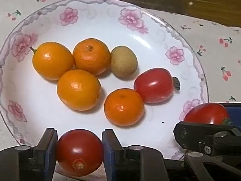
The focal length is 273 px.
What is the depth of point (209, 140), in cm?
13.9
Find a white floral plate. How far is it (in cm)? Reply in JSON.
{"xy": [156, 31], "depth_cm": 27.1}
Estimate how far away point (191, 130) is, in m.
0.156
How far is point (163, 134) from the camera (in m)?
0.226
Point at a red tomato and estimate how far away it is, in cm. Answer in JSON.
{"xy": [79, 151], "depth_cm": 13.9}
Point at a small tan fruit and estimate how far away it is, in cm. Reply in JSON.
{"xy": [123, 61], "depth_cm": 24.2}
